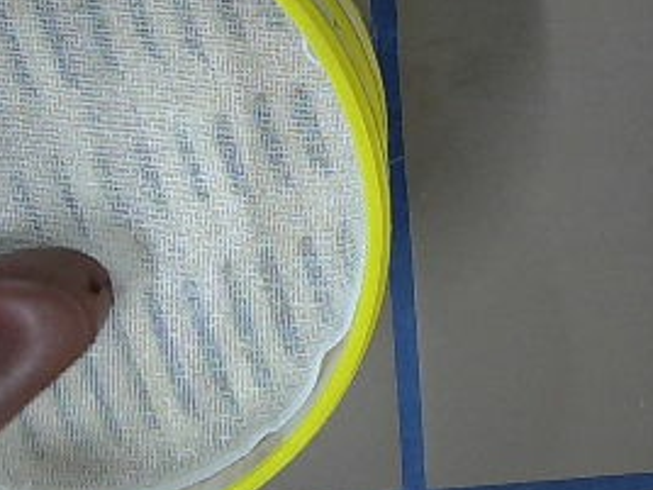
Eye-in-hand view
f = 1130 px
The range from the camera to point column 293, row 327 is 38.1 centimetres.
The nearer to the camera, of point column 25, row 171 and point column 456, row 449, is point column 25, row 171.
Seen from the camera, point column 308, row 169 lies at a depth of 36.5 centimetres.
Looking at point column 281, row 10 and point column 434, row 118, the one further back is point column 434, row 118.
